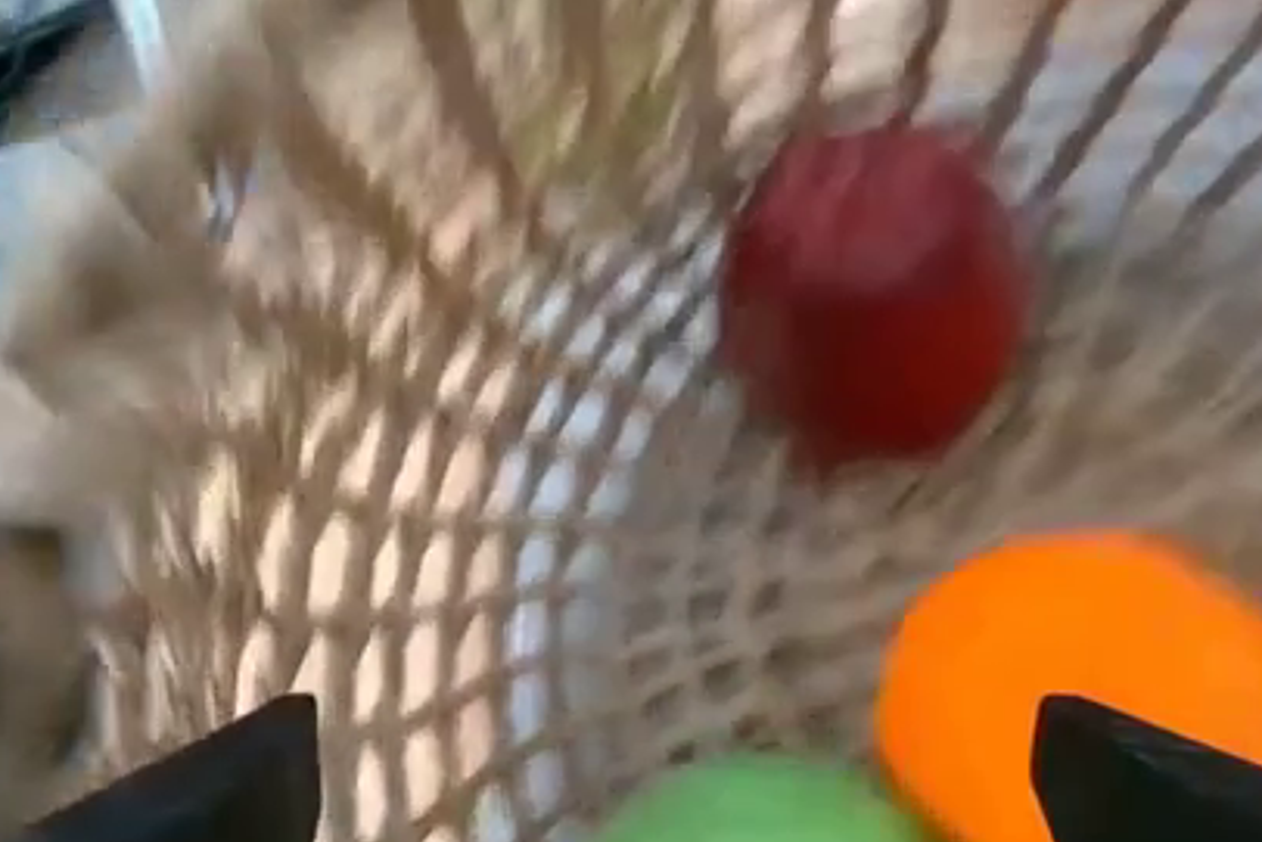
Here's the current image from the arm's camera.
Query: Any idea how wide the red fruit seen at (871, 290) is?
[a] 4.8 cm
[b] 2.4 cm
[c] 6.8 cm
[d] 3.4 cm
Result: [c]
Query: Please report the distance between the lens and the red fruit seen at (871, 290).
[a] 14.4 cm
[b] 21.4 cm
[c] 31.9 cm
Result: [b]
